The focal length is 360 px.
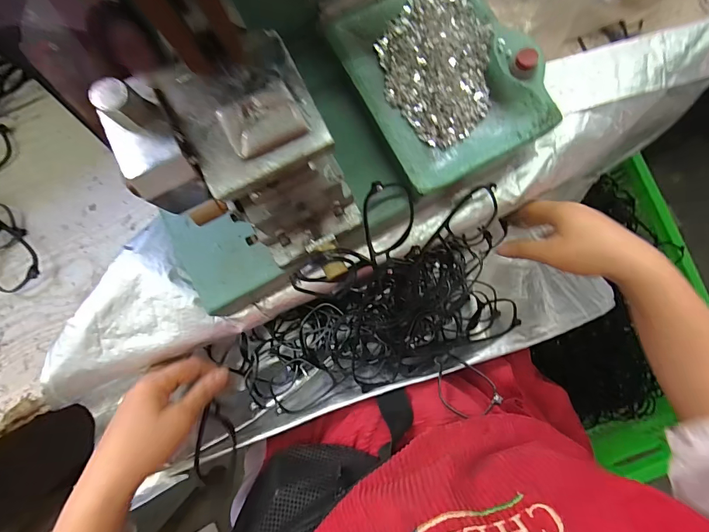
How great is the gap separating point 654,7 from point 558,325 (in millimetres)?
377

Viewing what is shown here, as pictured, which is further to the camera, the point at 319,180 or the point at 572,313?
the point at 572,313

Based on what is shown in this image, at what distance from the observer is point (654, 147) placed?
3.762 ft

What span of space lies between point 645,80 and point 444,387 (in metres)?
0.38

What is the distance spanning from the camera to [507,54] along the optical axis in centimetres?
31.2

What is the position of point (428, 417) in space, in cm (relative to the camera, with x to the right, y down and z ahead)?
(7.5, 14.8, 36.2)

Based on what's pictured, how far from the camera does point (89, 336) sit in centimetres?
35.3

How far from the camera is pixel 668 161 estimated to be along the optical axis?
114.2 centimetres

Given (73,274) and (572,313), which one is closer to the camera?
(73,274)

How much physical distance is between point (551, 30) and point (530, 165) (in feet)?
0.51

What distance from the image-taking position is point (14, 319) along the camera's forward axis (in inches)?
15.27

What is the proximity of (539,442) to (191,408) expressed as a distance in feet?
0.97

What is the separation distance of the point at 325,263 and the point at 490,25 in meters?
0.27

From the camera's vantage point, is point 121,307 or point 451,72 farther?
point 121,307

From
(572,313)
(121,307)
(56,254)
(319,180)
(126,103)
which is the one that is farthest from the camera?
(572,313)

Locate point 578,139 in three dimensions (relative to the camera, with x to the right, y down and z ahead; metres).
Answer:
(0.232, -0.131, 0.353)

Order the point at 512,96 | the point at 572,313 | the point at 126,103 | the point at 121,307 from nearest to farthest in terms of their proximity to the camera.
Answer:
the point at 126,103, the point at 512,96, the point at 121,307, the point at 572,313

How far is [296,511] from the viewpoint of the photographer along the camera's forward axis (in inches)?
12.90

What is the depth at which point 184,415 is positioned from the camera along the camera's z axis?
34.2 centimetres

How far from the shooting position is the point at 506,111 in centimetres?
31.7

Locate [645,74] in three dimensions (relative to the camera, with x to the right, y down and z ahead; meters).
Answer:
(0.297, -0.195, 0.339)

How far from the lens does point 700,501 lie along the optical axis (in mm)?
258

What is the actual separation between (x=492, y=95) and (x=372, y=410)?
325 millimetres
